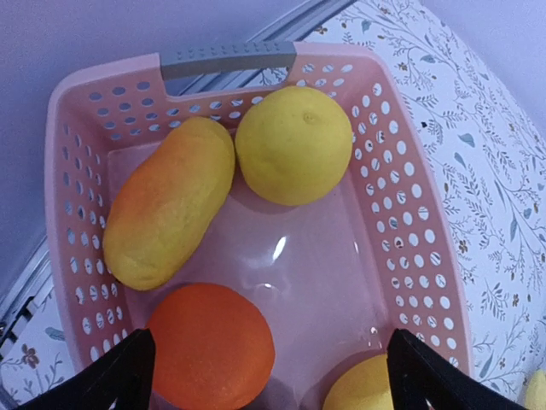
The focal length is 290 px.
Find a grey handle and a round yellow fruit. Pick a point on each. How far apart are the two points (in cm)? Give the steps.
Grey handle: at (226, 60), depth ~ 14.8 cm
Round yellow fruit: at (294, 143), depth ~ 15.6 cm
Gap across the image ~ 6.1 cm
Depth gap = 15.6 - 14.8 = 0.8 cm
Distance = sqrt(gap across the image**2 + depth gap**2) = sqrt(6.1**2 + 0.8**2) = 6.2 cm
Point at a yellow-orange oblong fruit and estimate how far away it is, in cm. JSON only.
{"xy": [171, 201], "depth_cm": 14.6}
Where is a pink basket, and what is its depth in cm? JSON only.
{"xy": [426, 248], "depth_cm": 16.9}
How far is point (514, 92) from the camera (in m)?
0.36
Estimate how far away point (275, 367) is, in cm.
18.7
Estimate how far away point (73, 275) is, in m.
0.11
